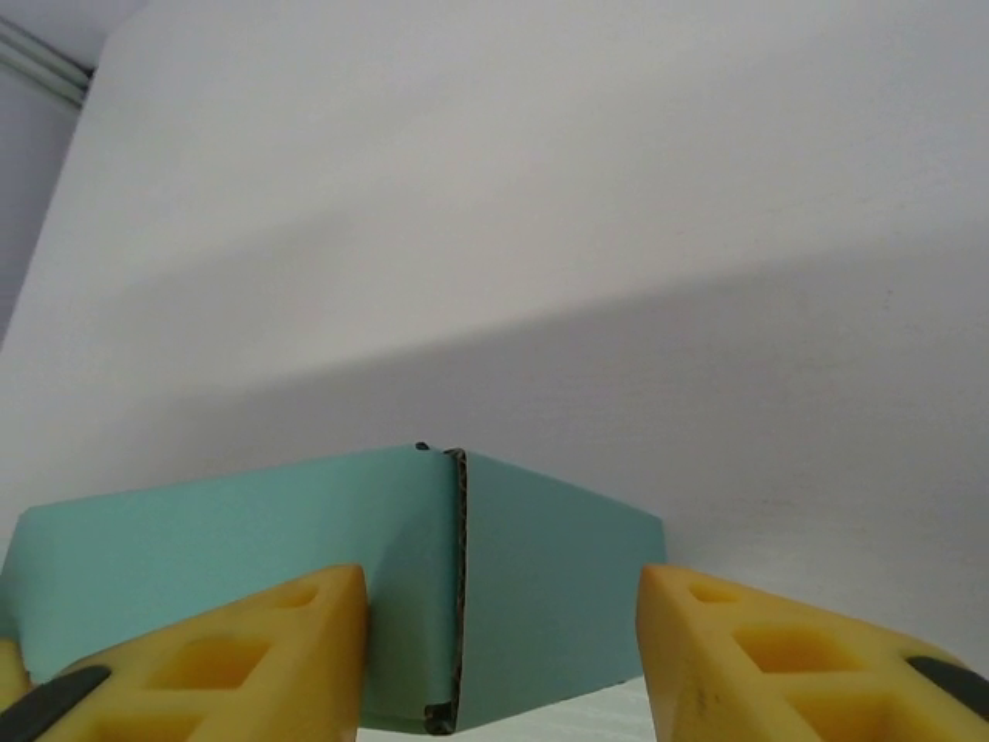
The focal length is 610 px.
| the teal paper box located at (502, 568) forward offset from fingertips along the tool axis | 6 mm |
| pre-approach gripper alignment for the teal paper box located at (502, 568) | Left: 0 mm; up: 1 mm |
